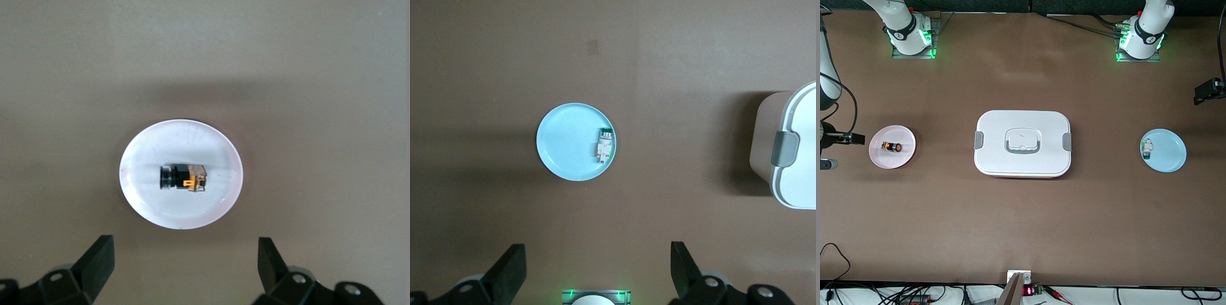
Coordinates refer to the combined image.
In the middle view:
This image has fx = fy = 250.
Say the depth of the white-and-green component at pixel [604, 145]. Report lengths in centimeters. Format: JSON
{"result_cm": 55.5}
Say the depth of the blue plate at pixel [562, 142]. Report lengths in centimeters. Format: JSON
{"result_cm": 58.4}
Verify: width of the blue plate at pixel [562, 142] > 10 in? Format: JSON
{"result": false}
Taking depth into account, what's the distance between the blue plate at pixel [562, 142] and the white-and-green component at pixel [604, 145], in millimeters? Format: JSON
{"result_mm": 105}
